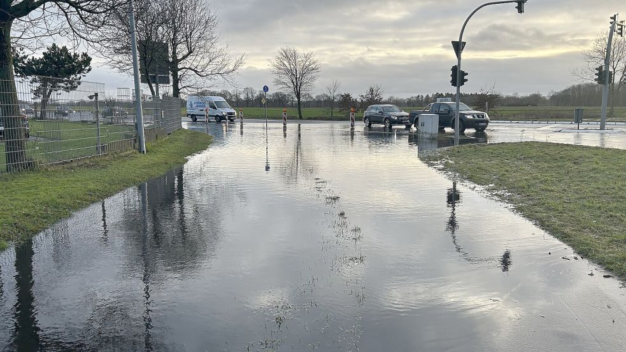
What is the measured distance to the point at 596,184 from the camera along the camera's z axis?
401 inches

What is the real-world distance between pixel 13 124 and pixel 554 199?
1225 cm

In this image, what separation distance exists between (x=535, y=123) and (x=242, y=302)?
42.4 metres

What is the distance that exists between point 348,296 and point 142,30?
25.4m

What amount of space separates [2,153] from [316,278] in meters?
10.2

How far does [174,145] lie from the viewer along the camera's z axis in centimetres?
2047

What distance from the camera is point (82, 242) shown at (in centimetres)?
654

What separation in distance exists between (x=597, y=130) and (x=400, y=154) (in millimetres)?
17793

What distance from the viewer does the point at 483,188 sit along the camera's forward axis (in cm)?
1087

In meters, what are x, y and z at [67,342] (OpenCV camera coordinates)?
(-1.92, 1.30, 3.73)

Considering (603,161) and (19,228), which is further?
(603,161)

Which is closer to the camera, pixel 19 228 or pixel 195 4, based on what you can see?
pixel 19 228

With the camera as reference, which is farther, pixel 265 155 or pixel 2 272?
pixel 265 155

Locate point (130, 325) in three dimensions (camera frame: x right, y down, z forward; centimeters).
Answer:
(-154, 126, 402)

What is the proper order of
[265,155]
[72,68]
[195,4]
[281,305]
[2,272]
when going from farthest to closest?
[72,68] → [195,4] → [265,155] → [2,272] → [281,305]

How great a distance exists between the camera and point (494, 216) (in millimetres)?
8055

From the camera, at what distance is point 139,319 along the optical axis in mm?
4129

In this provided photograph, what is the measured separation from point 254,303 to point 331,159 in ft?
39.5

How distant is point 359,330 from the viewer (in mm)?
3945

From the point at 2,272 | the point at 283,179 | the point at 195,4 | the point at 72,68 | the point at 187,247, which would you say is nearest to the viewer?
the point at 2,272

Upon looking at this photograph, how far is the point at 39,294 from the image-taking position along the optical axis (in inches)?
184

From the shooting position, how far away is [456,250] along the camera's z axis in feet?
20.3

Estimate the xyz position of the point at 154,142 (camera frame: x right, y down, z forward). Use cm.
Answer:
(-648, -135, 1950)
